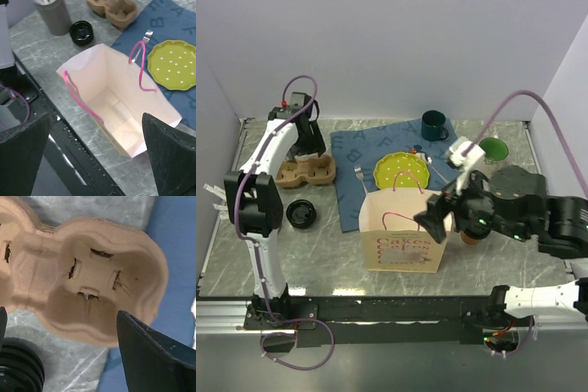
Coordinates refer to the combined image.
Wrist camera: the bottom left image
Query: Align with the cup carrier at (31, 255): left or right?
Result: Left!
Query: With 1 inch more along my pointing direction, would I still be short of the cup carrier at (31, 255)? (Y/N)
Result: Y
